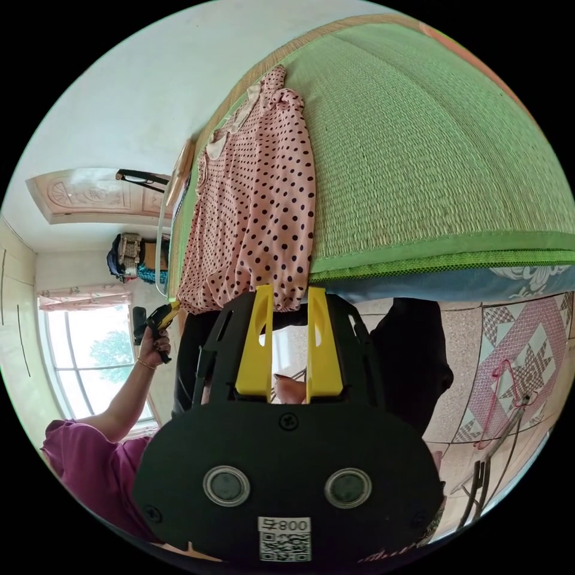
1. What distance separates the point at <235, 227> from the camera?
29.8 centimeters.
2. Quick one: depth of the point at <175, 277>?
88.7 centimeters.
3. Of the point at <222, 259> and the point at <382, 270>, which has the smaller depth?
The point at <382, 270>.
4. What's the distance from my viewpoint to the point at <235, 203>?
30.2 centimeters.
5. I need the actual distance from the point at <382, 270> to the point at <175, 277>, not the on-screen one.
108.0 centimeters.
6. distance camera the point at <184, 396>
38.2 centimeters.
